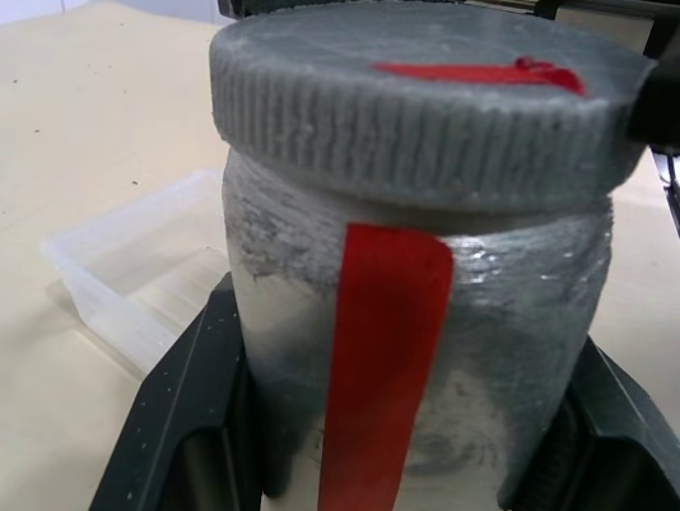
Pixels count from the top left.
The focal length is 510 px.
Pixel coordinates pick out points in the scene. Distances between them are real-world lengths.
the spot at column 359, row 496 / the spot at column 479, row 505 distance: 1.6 centimeters
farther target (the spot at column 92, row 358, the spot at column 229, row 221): the spot at column 92, row 358
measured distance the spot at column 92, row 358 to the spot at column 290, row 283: 20.5 centimeters
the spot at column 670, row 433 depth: 6.0 centimeters
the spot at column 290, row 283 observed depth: 5.5 centimeters
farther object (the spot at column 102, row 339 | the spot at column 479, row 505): the spot at column 102, row 339
